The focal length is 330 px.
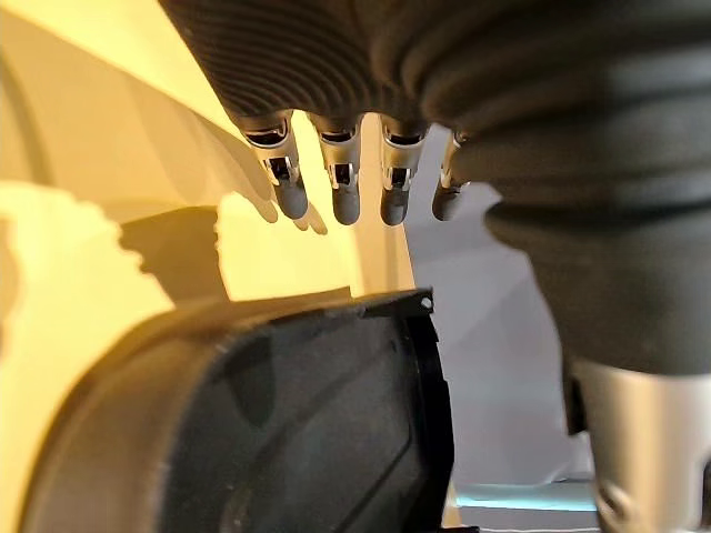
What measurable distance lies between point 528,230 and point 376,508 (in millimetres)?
164

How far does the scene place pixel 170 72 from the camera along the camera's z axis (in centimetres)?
11.4

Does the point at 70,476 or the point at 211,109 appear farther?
the point at 211,109

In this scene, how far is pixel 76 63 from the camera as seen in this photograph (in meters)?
0.088

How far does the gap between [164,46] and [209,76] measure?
0.185ft

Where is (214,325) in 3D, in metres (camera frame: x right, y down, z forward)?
(-0.034, 0.011, 0.074)

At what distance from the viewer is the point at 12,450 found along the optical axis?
74mm

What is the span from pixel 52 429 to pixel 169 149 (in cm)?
8.6

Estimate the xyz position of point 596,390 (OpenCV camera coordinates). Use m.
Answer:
(0.043, 0.021, 0.062)

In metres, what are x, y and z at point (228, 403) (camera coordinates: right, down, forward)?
(-0.041, 0.038, 0.100)

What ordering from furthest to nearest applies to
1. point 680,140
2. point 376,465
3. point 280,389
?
point 376,465
point 280,389
point 680,140

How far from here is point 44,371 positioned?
8.0 cm

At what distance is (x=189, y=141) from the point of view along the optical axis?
120 mm

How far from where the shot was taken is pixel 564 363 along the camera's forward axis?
0.226 feet

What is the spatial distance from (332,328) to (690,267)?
4.86 inches

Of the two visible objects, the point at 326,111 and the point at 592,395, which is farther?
the point at 326,111

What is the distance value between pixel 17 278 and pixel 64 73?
0.054 metres

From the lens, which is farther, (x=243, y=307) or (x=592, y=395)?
(x=243, y=307)

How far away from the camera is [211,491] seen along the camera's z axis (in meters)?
0.091

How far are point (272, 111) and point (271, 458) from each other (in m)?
0.109

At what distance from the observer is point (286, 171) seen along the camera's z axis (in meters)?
0.124

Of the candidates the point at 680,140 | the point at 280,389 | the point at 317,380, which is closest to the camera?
the point at 680,140

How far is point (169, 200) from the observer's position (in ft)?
0.366
